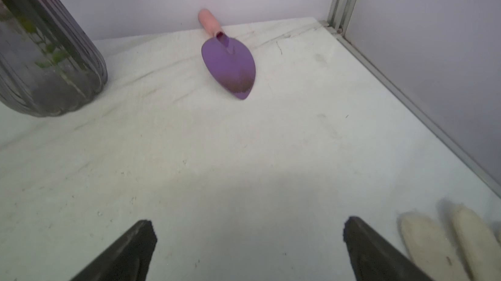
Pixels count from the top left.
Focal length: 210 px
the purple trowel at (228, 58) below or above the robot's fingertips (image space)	Above.
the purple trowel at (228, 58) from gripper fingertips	21 cm.
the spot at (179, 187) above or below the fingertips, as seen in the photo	Above.
